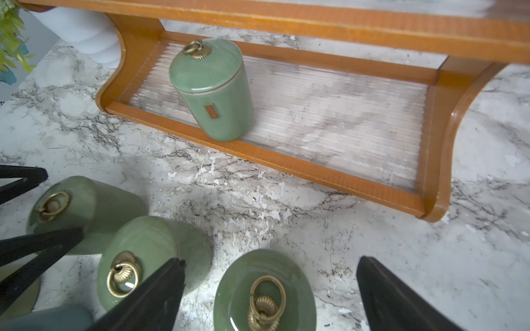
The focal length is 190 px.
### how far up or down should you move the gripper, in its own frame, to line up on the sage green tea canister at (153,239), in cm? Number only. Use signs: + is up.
-3.6

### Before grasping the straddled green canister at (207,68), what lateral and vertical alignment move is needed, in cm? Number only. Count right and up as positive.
(-6.4, 8.5)

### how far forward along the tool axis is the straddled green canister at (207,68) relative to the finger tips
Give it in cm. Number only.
13.8

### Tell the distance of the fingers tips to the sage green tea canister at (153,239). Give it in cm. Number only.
11.9

